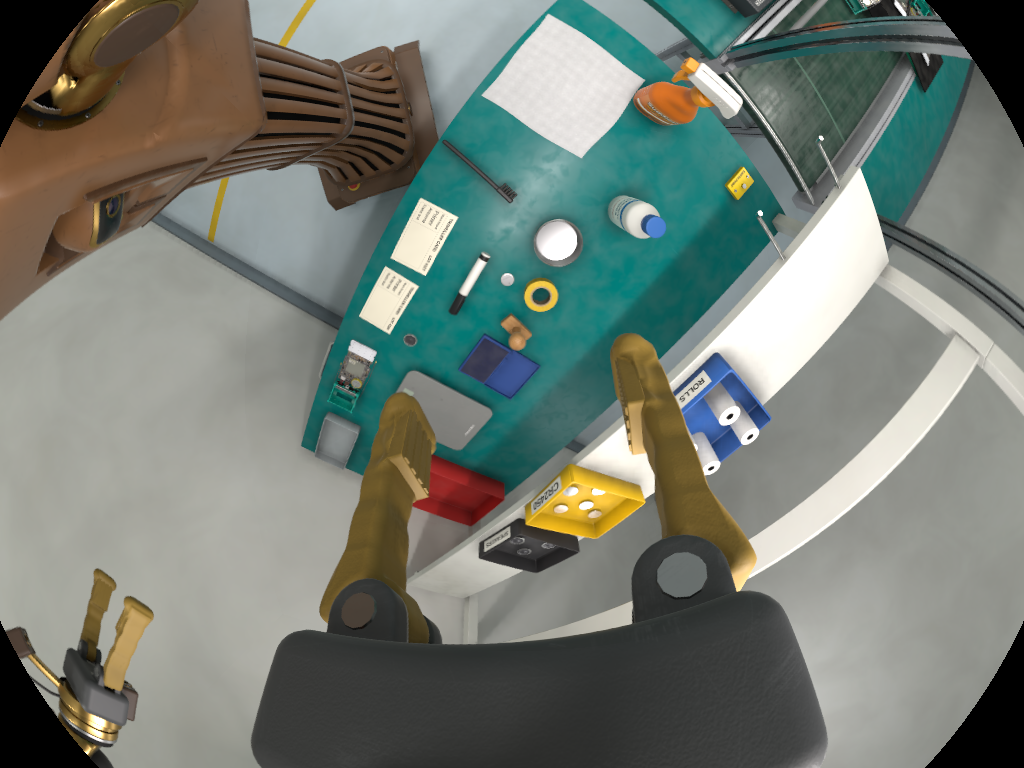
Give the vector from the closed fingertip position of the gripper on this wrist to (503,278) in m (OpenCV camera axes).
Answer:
(-0.017, -0.199, 0.469)

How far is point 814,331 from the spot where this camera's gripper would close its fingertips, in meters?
0.476

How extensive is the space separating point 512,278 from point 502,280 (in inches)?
0.74

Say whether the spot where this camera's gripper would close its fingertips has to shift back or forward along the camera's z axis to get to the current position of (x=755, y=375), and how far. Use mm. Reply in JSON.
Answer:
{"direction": "forward", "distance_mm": 248}

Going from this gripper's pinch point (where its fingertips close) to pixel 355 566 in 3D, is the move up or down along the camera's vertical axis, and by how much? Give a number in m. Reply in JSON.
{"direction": "down", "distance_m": 0.040}

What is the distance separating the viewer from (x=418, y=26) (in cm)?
70.7

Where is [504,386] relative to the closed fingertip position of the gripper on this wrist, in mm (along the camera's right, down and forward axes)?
(-19, 1, 622)

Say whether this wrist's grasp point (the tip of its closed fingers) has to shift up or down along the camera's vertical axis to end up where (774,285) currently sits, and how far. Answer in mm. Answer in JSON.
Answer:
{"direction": "up", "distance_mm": 120}

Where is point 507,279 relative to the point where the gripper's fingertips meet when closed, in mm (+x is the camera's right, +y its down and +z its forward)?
(-10, -197, 471)

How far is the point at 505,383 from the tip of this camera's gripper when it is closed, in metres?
0.618

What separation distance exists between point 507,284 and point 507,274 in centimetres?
2.0

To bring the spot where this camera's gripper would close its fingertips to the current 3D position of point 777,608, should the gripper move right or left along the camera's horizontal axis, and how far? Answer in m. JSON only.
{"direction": "right", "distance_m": 0.033}

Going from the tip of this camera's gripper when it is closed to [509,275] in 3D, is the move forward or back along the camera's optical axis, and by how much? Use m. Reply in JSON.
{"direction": "forward", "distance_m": 0.466}

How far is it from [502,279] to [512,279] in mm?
18

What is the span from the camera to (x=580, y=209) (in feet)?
1.746

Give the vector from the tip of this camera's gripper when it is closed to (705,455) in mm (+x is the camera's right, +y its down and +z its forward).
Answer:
(262, 93, 270)

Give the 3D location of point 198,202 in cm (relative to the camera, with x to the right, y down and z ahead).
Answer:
(-153.3, -88.8, 98.1)

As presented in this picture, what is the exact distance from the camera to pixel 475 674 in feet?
0.107

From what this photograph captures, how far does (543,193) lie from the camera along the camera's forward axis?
0.515 meters

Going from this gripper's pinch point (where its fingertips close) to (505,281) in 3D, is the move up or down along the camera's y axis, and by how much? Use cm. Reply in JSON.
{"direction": "up", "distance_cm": 19.4}
